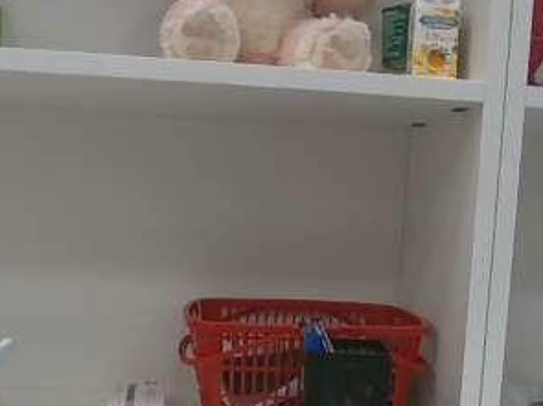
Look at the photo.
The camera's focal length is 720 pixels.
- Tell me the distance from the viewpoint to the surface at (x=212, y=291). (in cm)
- approx. 83.0 centimetres
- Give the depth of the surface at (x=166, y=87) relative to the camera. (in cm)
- approx. 63.8 centimetres
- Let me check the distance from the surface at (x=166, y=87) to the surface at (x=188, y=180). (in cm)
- approx. 20.4 centimetres
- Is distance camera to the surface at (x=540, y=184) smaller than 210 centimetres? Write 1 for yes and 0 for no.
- 1
